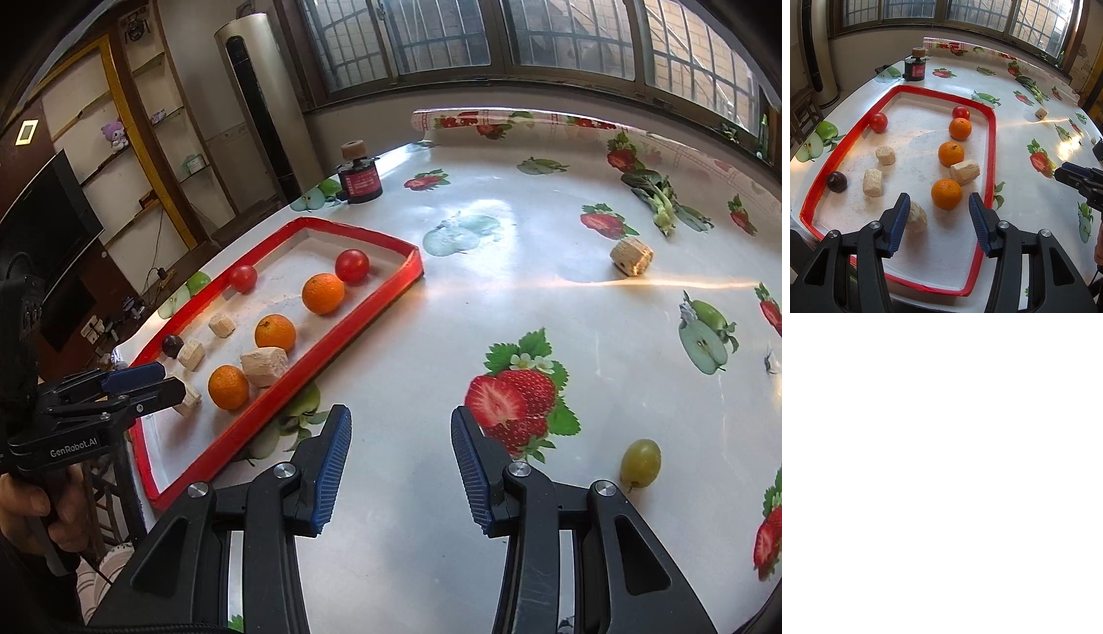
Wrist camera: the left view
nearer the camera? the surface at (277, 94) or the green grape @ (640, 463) green grape @ (640, 463)
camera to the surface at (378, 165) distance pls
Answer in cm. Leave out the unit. 49.0
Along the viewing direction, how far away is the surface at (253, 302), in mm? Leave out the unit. 302
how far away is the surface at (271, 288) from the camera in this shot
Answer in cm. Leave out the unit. 31.1
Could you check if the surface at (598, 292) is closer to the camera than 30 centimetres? Yep.
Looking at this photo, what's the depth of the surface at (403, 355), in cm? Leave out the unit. 21.6
